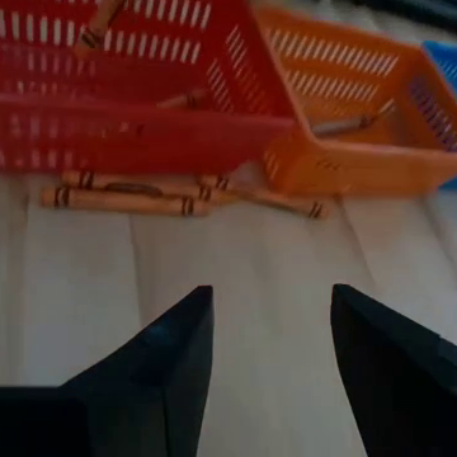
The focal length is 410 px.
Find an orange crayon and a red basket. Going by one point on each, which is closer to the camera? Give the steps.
Orange crayon: pixel (59, 197), depth: about 19.2 cm
Red basket: pixel (59, 113), depth: about 16.1 cm
Depths: 16.1 < 19.2
Closer: red basket
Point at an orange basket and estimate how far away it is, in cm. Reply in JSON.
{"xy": [358, 75], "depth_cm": 31.0}
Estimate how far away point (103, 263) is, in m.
0.187
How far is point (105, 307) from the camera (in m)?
0.177
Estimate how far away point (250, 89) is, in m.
0.234
